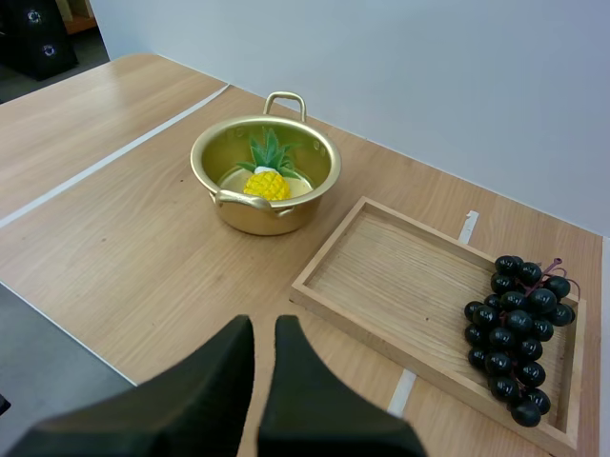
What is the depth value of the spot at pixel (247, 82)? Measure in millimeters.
630 millimeters.
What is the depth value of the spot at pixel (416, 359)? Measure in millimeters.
321 millimeters.
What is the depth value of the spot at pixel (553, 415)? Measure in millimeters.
312 millimeters.
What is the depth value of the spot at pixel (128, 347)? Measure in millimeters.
326 millimeters.
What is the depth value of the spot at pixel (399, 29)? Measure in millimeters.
452 millimeters.
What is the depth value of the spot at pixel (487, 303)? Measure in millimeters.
361 millimeters.
